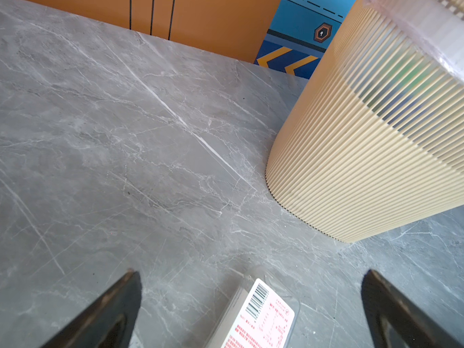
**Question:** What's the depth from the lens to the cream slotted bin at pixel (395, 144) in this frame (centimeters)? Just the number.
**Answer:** 21.4

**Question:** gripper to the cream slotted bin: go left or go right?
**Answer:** right

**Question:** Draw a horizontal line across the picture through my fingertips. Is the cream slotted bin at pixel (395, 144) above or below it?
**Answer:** above

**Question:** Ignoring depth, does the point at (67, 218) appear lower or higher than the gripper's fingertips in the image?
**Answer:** higher

